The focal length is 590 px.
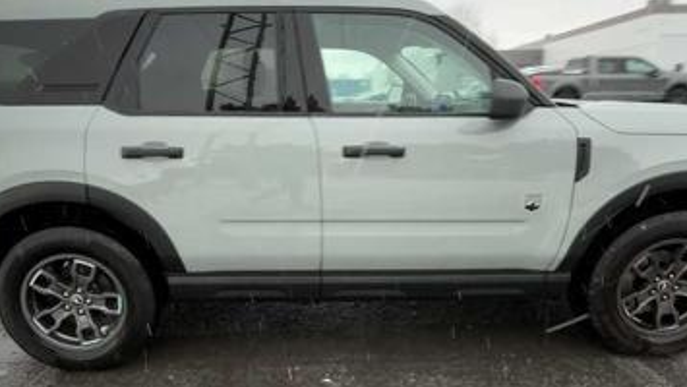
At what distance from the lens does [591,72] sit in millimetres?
20466

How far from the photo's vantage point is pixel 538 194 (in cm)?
314

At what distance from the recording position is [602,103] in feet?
11.4

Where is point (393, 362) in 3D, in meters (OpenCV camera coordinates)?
(0.27, 0.94, 3.27)

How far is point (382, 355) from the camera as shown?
3.36m

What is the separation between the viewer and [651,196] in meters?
3.25

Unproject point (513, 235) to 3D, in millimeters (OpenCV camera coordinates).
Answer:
(877, 221, 3181)

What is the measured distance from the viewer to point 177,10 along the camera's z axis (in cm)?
301

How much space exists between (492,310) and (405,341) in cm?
80

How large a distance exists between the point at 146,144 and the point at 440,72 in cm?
154

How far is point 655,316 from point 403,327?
4.56ft

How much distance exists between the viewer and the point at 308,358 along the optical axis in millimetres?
3295

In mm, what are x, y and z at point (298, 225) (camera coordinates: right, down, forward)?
(-237, 166, 3041)

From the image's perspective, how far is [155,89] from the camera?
9.71 feet

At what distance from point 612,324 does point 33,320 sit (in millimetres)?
3130

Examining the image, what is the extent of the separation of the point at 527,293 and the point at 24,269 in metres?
2.68

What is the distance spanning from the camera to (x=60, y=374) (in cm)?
310

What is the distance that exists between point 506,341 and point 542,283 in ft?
1.68
